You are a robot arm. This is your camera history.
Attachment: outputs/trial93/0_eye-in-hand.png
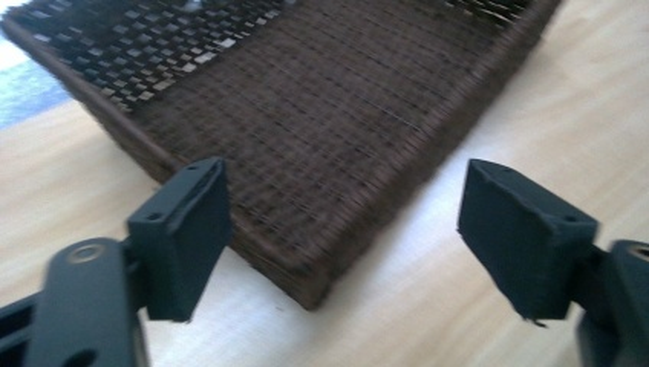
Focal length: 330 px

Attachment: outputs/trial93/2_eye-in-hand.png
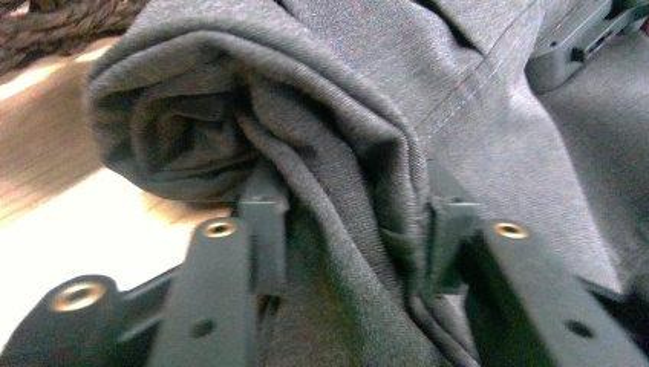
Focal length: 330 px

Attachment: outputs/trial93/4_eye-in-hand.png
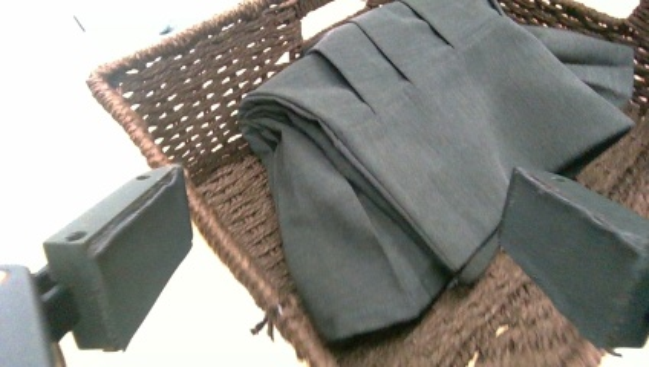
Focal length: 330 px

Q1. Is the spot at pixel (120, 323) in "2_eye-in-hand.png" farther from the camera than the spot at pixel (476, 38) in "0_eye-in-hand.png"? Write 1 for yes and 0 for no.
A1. 0

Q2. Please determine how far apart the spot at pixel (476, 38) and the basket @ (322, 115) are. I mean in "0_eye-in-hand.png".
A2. approximately 20.2 cm

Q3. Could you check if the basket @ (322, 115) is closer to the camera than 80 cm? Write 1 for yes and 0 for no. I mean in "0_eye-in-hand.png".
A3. 1

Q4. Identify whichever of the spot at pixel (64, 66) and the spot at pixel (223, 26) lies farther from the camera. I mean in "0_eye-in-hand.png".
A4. the spot at pixel (223, 26)

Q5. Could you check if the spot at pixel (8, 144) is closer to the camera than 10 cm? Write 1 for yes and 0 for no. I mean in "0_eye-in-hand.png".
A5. 0

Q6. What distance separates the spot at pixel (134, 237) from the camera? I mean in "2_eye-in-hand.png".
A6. approximately 9.1 cm

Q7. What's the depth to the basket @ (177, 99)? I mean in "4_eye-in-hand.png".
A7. approximately 23.4 cm

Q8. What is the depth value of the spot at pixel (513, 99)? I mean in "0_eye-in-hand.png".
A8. approximately 33.3 cm

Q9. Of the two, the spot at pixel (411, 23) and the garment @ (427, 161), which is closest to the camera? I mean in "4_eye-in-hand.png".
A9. the garment @ (427, 161)

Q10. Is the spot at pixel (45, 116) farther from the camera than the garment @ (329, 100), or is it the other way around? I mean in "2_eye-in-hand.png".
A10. the spot at pixel (45, 116)

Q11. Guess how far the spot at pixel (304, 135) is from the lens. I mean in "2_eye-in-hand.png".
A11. approximately 7.6 cm

